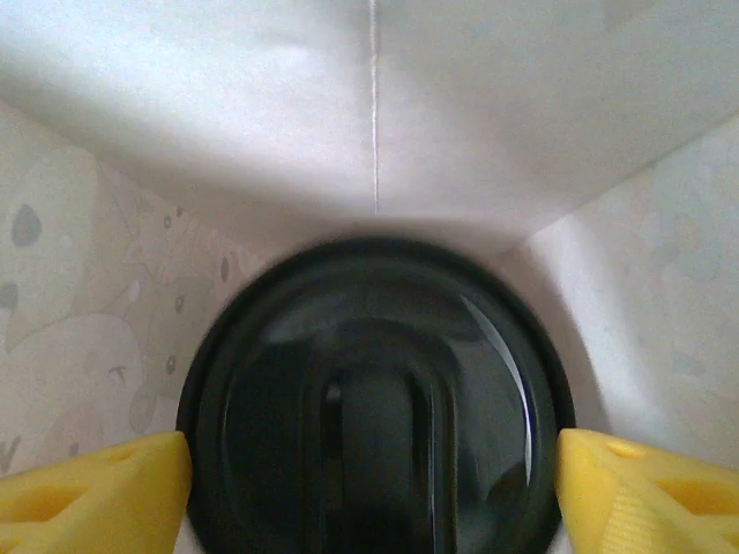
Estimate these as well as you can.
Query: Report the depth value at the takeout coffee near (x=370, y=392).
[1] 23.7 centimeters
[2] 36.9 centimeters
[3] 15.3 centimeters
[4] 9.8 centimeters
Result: 4
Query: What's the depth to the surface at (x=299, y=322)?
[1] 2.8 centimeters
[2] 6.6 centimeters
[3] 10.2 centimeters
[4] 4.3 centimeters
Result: 3
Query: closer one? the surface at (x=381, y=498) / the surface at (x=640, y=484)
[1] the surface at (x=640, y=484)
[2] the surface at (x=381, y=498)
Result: 1
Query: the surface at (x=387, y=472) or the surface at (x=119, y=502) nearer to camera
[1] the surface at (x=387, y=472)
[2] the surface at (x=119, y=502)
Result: 2
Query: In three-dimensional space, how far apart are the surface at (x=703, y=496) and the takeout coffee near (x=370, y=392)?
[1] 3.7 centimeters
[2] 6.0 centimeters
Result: 2
